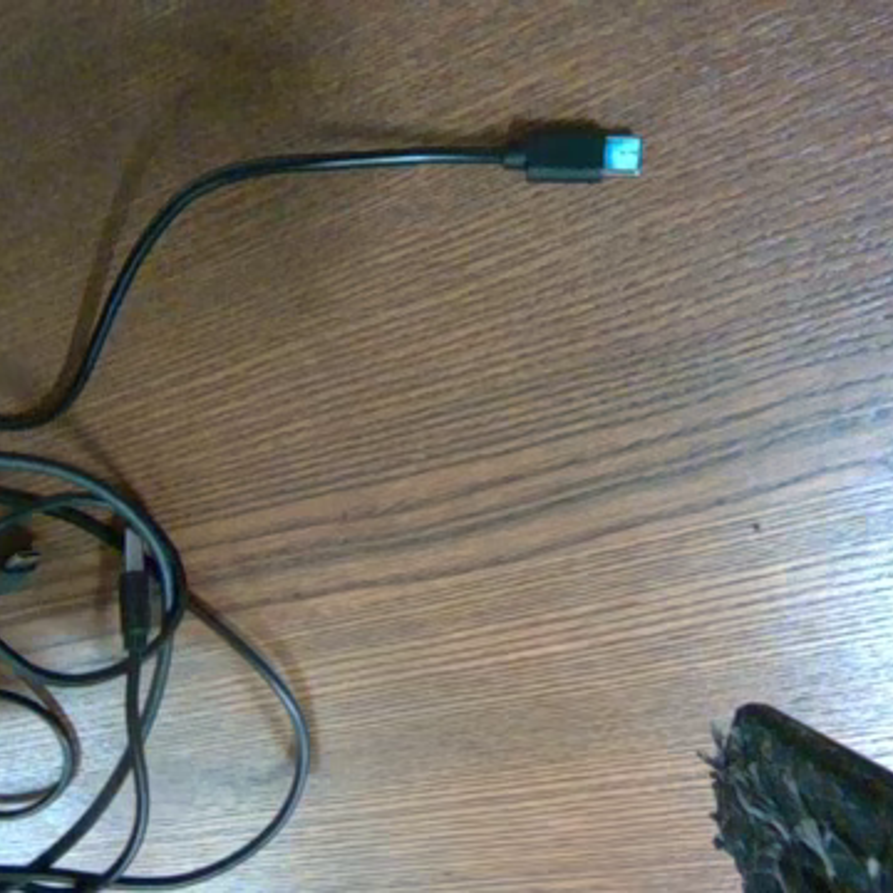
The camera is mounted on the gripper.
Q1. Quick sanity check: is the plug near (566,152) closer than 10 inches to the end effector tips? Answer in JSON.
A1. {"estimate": true}

